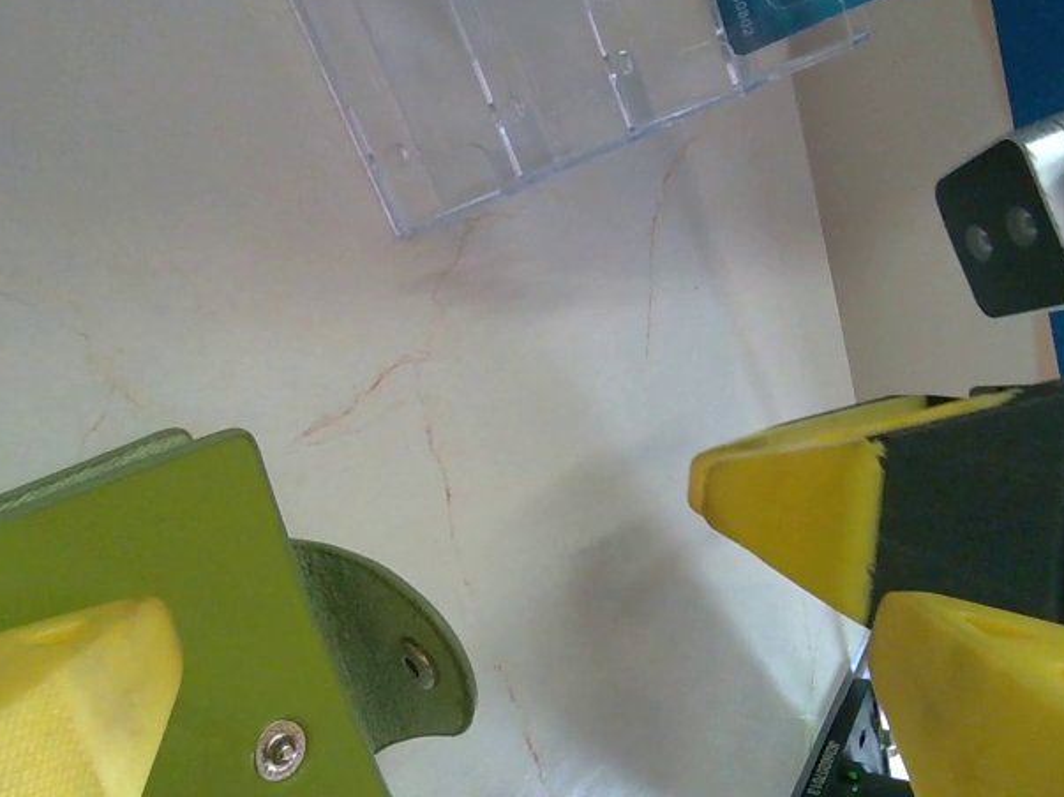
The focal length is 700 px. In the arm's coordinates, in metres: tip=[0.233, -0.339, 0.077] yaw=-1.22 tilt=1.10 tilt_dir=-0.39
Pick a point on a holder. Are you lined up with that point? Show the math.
Holder: pixel (209, 551)
Spot straight below the gripper: (325, 618)
Gap right in the picture ≈ -0.022 m
Gap up in the picture ≈ 0.011 m
Picture right, in the arm's axes = (cos(yaw), sin(yaw)) = (cos(-1.22), sin(-1.22)) = (0.344, -0.939)
Picture up, in the arm's axes = (-sin(yaw), cos(yaw)) = (0.939, 0.344)
Move = gap right × picture right + gap up × picture up = -0.022 × (0.344, -0.939) + 0.011 × (0.939, 0.344) = (0.003, 0.024) m
Goal = tip + move = (0.233, -0.339) + (0.003, 0.024) = (0.236, -0.315) m
Distance to move = √(0.003² + 0.024²) = 0.024 m
Lined up (within 0.02 m)? 0.024 ≥ 0.02, so no
